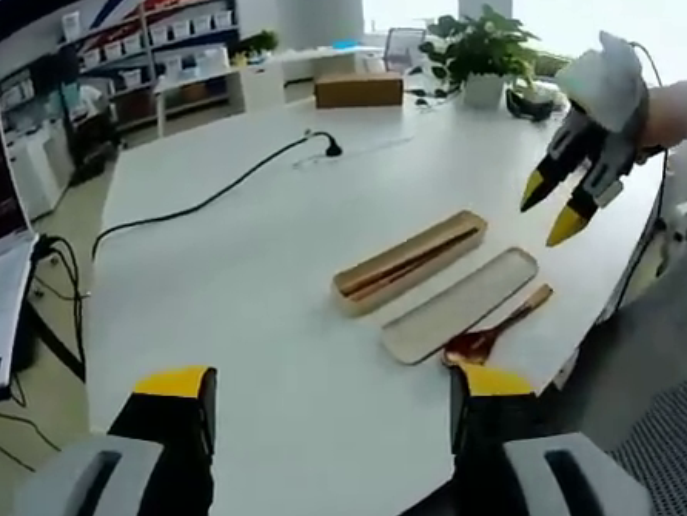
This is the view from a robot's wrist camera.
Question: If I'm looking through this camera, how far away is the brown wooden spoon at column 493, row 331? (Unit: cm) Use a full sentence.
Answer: The distance from the camera to the brown wooden spoon at column 493, row 331 comes out to 30.9 centimeters.

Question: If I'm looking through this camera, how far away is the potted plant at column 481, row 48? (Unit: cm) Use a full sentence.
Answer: The distance from the camera to the potted plant at column 481, row 48 comes out to 79.3 centimeters.

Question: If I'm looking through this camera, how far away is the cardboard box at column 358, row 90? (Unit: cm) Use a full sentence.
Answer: The distance from the camera to the cardboard box at column 358, row 90 comes out to 94.0 centimeters.

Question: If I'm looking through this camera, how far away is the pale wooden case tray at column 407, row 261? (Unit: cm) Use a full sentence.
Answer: The distance from the camera to the pale wooden case tray at column 407, row 261 comes out to 39.3 centimeters.

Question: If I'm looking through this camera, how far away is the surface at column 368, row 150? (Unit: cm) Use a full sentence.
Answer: The distance from the camera to the surface at column 368, row 150 comes out to 68.1 centimeters.

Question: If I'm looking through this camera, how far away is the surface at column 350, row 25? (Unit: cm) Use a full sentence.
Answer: The distance from the camera to the surface at column 350, row 25 comes out to 376.3 centimeters.

